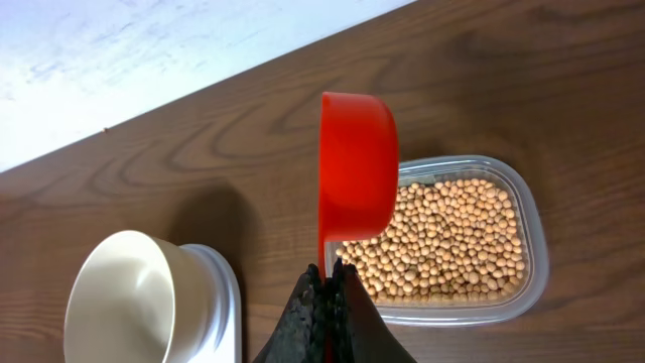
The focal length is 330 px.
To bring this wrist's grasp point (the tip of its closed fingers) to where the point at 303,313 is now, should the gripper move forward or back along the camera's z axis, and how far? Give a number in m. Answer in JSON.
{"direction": "back", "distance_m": 0.021}

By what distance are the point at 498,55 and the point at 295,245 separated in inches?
11.32

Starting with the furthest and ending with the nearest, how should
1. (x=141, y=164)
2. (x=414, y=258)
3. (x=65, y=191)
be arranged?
1. (x=65, y=191)
2. (x=141, y=164)
3. (x=414, y=258)

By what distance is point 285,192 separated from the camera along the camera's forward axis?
1.285 feet

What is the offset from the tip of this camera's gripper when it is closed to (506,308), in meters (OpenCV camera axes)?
(0.123, 0.049, 0.118)

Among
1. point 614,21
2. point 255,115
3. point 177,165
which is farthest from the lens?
point 177,165

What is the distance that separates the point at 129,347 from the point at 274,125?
31.4 cm

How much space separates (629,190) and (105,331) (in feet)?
1.738

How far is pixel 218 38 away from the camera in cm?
40.8

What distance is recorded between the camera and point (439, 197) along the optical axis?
26.6 centimetres

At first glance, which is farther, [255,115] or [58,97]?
[58,97]

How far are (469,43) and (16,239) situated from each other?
862mm

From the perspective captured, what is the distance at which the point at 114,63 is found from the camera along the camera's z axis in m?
0.431

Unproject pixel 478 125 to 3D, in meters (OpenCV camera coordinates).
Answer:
(0.153, -0.052, 0.314)

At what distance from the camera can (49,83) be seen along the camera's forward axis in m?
0.457

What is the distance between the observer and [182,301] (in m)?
0.302

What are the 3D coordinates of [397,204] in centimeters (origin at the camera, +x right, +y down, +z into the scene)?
(6.6, 2.1, 27.5)

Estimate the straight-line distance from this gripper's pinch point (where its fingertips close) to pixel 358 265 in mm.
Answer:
181

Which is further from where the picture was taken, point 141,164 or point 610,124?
point 141,164

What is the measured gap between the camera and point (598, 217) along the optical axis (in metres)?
0.258

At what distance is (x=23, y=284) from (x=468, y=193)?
76.5 centimetres

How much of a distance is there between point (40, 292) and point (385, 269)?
631mm

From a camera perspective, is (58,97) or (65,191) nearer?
(58,97)

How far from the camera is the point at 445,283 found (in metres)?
0.251

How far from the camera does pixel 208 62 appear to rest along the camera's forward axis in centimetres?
44.8

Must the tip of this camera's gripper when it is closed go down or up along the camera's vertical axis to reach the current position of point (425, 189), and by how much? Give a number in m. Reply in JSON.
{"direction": "up", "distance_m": 0.027}

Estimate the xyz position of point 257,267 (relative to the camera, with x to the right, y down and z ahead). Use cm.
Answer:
(-7.2, 10.3, 38.3)
